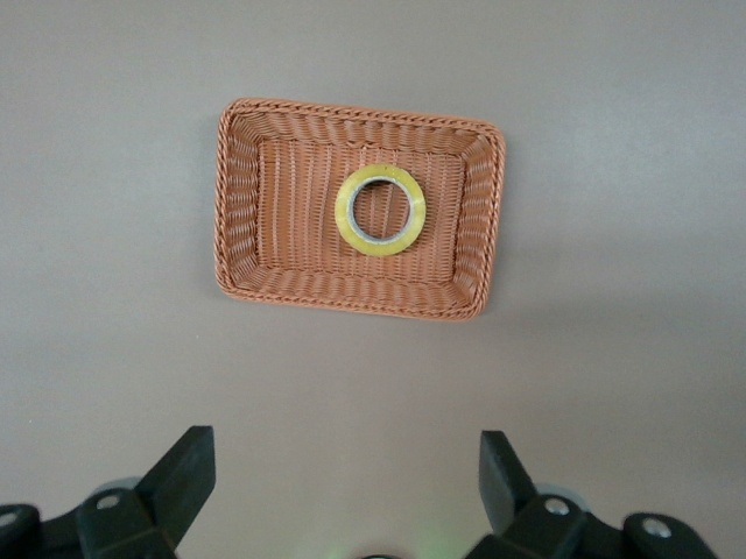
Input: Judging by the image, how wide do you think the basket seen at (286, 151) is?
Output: The basket seen at (286, 151): about 24.5 centimetres.
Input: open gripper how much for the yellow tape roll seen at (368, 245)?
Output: Close to 11.1 centimetres.
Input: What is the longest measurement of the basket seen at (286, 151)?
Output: Approximately 34.5 centimetres.
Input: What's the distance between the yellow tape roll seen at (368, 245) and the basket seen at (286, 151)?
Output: About 16.9 centimetres.
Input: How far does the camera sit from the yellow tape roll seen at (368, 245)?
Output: Its depth is about 56.9 centimetres.
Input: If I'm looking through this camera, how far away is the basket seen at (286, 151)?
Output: Roughly 59.6 centimetres.
